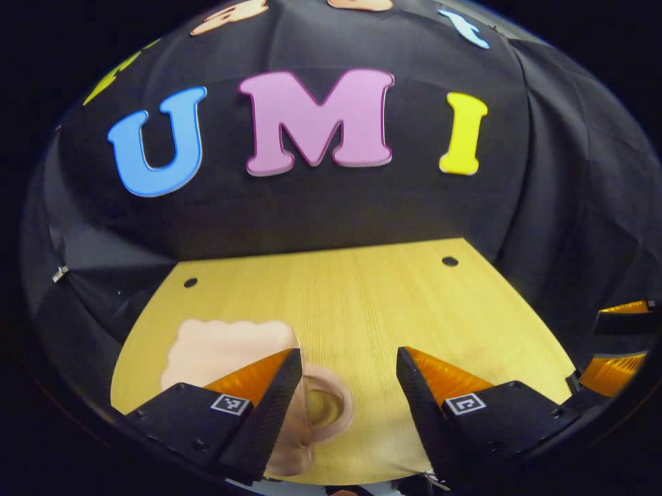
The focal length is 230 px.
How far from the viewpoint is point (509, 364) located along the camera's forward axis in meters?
0.294

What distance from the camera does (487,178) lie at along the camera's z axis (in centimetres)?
51.1

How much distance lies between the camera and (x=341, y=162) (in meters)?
0.468

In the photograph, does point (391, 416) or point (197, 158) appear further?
point (197, 158)

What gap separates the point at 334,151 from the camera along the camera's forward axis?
1.465 feet

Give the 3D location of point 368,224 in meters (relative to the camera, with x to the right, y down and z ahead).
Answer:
(0.104, -0.075, 0.603)

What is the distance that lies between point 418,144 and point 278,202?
38.0 centimetres

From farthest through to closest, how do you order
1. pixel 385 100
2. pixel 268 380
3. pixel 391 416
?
pixel 385 100 → pixel 391 416 → pixel 268 380

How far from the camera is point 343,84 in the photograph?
330 millimetres

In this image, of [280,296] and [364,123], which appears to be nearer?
[364,123]

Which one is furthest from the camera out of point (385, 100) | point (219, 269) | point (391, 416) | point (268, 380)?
point (219, 269)

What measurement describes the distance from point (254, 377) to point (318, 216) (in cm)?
50.5

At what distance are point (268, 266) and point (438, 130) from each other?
2.166 ft

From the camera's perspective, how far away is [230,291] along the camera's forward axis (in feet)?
2.033

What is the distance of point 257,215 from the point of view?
55.2 cm

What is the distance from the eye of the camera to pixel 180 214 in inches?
21.44

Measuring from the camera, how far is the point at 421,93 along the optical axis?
35.0cm

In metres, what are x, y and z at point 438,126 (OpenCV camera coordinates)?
(0.253, -0.338, 0.411)

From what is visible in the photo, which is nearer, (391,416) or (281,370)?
(281,370)

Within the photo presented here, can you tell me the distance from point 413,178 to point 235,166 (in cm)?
44.1

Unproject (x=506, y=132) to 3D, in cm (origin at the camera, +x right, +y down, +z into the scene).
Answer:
(48.7, -38.3, 39.1)

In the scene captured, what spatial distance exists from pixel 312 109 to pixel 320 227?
345 mm

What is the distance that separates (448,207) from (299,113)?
19.83 inches
